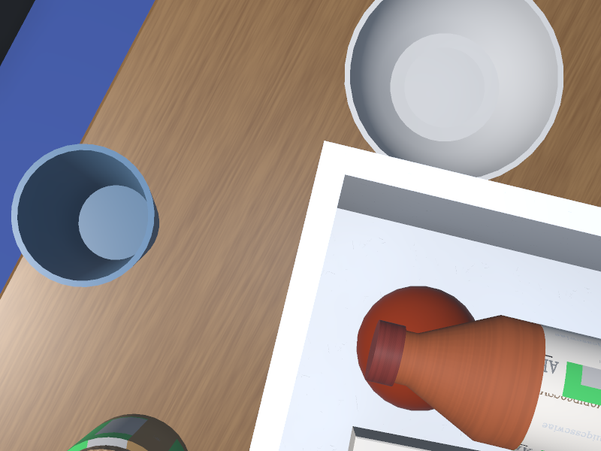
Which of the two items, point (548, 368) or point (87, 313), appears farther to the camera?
point (87, 313)

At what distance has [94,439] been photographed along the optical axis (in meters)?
0.520

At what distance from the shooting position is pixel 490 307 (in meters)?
0.606

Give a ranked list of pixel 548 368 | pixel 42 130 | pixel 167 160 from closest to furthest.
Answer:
1. pixel 548 368
2. pixel 167 160
3. pixel 42 130

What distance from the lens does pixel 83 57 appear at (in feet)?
4.933

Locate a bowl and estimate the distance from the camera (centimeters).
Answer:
(454, 82), 60.9 centimeters

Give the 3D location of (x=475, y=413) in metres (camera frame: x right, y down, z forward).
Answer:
(0.081, 0.087, 0.494)

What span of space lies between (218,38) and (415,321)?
0.202 meters

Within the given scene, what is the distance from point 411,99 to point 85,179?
0.188 metres

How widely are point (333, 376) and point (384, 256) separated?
0.074 meters

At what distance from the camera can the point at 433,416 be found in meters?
0.603

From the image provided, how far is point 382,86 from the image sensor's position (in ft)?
1.983

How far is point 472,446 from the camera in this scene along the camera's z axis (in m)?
0.603

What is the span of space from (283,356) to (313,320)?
0.713 ft

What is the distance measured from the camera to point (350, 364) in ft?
1.984

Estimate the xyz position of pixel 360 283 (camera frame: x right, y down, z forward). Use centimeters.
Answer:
(3.4, 3.3, 60.6)

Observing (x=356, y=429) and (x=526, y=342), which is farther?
(x=356, y=429)

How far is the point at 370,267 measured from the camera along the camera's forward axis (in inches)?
23.88
